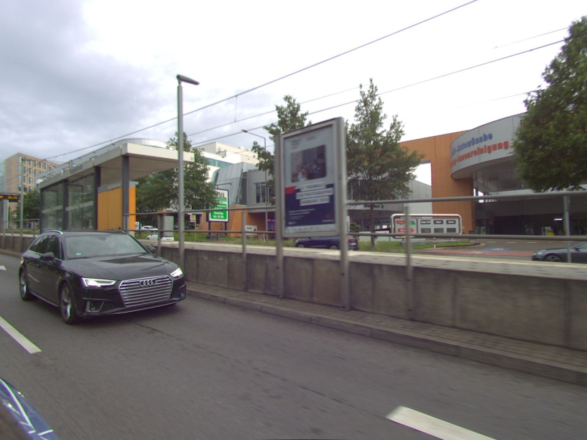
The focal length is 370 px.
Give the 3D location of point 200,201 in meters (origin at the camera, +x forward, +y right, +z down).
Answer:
(47.48, -12.01, -2.28)

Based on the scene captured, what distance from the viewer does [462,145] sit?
167 ft

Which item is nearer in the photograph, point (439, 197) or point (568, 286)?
point (568, 286)

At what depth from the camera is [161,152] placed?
39.8 ft

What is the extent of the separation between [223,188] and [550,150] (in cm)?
4942

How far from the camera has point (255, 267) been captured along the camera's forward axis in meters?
7.24

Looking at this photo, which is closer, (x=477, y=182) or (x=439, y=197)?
(x=439, y=197)

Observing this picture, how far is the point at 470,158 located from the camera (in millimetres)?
49187

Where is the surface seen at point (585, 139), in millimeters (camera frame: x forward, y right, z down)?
(18638, 15277, -4106)

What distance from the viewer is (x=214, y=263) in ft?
26.8

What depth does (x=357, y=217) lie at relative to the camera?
236 feet

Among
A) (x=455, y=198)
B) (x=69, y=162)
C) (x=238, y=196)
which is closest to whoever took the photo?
(x=455, y=198)

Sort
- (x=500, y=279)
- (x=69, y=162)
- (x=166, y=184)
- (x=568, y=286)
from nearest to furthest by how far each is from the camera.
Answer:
(x=568, y=286) < (x=500, y=279) < (x=69, y=162) < (x=166, y=184)

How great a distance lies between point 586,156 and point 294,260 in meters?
20.5

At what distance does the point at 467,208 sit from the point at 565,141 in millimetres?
42344

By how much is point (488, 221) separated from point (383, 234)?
68.1m

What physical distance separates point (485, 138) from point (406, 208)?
48737mm

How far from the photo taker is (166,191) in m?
46.1

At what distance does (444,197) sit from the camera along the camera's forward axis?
4.65 metres

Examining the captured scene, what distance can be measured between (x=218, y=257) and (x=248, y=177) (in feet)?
176

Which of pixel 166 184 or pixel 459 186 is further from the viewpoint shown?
pixel 459 186

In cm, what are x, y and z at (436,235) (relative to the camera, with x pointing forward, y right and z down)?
(469, 185, 19)

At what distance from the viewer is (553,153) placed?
67.4ft
